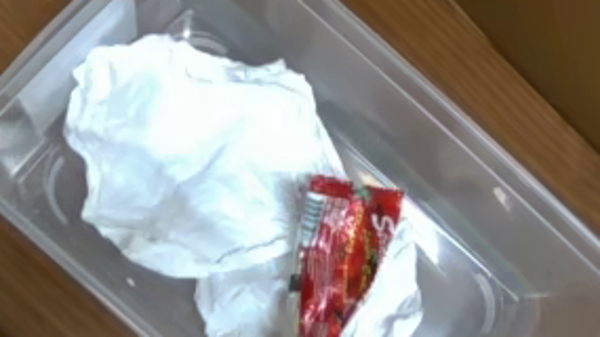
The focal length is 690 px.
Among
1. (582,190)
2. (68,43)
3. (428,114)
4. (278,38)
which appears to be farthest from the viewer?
(582,190)

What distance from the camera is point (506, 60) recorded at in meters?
0.498

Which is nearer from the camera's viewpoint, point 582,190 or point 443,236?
point 443,236

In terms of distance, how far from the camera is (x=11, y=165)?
1.246 feet

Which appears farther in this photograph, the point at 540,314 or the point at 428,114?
the point at 540,314

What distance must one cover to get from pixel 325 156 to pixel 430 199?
0.259 feet

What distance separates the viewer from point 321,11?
364 millimetres

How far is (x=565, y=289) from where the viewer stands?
0.402 metres

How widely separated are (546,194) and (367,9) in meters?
0.187

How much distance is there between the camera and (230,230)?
0.394 m

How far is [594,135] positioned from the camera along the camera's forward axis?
49.2 cm

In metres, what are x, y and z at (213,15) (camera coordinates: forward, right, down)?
(0.434, -0.054, -0.095)

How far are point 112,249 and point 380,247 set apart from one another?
15.4 centimetres

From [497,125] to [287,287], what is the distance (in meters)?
0.197

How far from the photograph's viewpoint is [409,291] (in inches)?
16.32

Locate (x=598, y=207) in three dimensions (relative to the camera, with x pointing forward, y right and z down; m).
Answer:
(0.489, 0.212, 0.028)

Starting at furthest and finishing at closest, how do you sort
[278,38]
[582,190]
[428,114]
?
1. [582,190]
2. [278,38]
3. [428,114]

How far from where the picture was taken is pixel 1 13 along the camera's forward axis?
41.3 centimetres

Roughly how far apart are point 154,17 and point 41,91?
108 mm

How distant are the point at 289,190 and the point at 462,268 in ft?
0.426

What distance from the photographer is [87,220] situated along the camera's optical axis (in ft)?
1.259

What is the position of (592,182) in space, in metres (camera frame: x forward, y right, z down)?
(0.492, 0.208, 0.010)

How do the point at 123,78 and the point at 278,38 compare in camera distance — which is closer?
the point at 123,78
